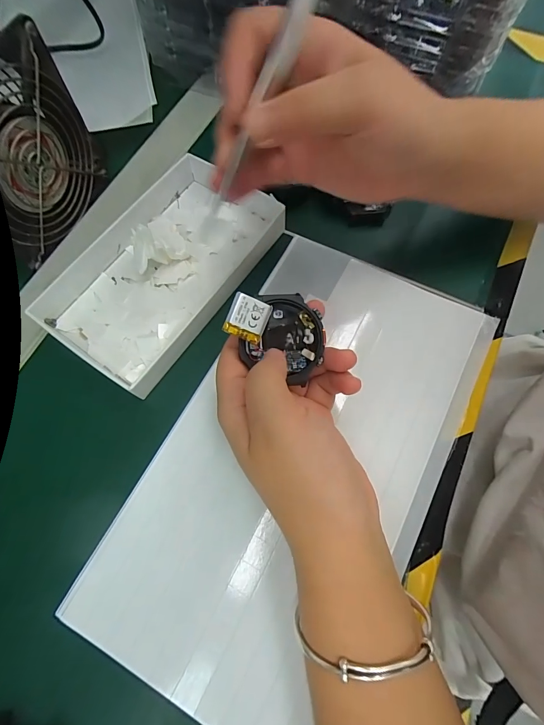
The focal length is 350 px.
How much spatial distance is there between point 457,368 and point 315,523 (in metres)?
0.165

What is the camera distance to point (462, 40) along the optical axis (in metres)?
0.240

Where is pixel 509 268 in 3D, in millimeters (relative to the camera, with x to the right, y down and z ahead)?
(187, -73, 274)

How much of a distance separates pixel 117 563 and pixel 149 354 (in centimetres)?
13.2

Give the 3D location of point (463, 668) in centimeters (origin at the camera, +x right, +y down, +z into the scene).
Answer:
(17.7, 28.3, 32.4)

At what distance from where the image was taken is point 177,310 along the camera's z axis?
0.842ft

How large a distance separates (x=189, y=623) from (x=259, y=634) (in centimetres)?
4.0

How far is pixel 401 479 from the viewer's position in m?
0.221

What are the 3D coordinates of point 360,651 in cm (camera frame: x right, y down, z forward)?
(3.5, 11.5, 13.9)

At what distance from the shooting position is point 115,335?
0.824ft

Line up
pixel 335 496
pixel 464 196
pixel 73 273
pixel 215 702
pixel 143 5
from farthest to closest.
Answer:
pixel 143 5 → pixel 73 273 → pixel 464 196 → pixel 215 702 → pixel 335 496

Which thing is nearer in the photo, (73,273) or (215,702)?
(215,702)

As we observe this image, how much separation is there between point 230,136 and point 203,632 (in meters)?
0.265

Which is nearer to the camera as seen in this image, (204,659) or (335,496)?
(335,496)

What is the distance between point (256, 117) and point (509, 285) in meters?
0.226

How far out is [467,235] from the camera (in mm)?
288

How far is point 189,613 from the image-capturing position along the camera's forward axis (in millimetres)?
200

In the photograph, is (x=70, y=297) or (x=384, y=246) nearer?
(x=70, y=297)

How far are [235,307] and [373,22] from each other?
237 millimetres

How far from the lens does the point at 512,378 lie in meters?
0.366

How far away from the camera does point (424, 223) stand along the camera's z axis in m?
0.292

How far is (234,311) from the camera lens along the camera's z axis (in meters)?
0.191

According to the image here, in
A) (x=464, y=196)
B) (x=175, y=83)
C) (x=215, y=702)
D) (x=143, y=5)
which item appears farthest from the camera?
(x=175, y=83)
